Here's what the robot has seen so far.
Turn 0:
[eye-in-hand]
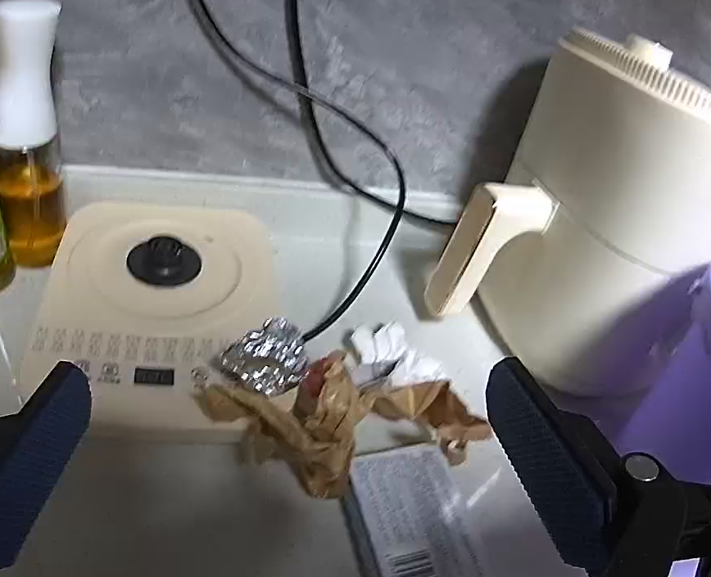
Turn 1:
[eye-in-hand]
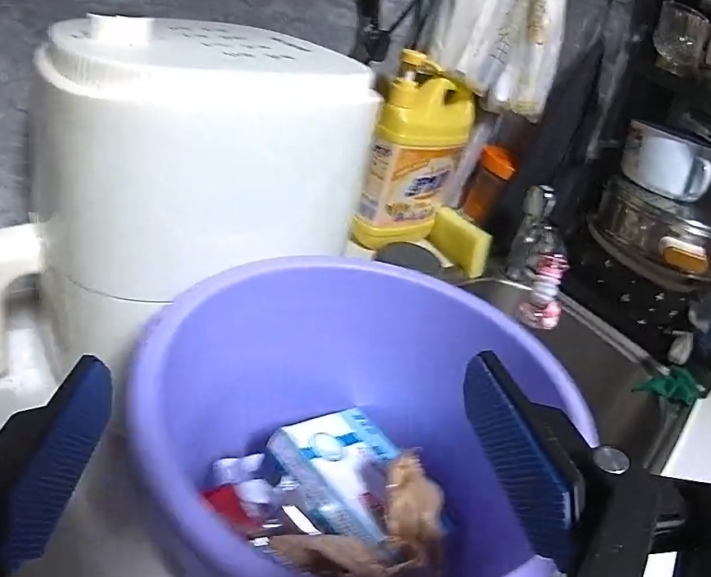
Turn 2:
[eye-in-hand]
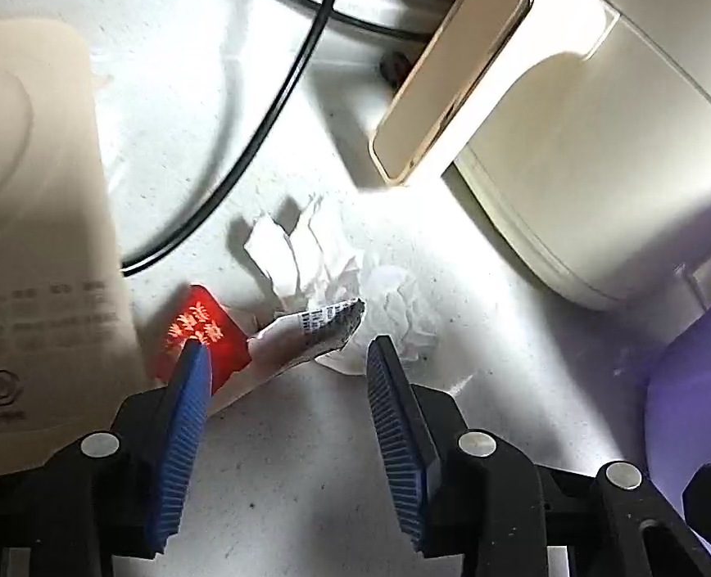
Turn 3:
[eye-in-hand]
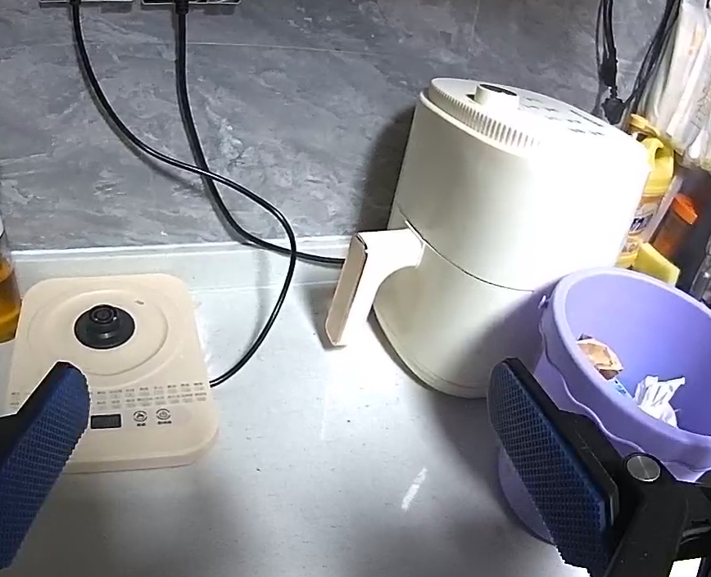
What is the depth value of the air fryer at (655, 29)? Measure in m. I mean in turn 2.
0.160 m
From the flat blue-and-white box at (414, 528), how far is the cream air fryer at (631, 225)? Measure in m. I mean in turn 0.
0.229 m
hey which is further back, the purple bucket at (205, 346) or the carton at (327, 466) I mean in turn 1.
The carton
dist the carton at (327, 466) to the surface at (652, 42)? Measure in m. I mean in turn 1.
0.659 m
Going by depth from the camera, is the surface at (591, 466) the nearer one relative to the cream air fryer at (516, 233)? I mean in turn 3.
Yep
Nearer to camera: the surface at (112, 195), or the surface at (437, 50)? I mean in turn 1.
The surface at (112, 195)
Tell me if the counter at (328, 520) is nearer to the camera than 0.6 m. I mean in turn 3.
Yep
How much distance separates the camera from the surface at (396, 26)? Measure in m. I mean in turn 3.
0.453 m
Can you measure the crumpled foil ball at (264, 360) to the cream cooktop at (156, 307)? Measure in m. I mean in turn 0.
0.105 m
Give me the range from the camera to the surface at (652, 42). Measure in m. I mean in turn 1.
0.541 m
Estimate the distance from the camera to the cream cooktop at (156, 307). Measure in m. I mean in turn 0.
0.322 m
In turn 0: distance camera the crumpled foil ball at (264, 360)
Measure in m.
0.266 m
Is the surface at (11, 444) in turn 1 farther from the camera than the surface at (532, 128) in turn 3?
Nope
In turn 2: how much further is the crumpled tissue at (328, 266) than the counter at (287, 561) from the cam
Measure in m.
0.061 m
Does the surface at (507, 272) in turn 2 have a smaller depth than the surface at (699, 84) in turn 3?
Yep
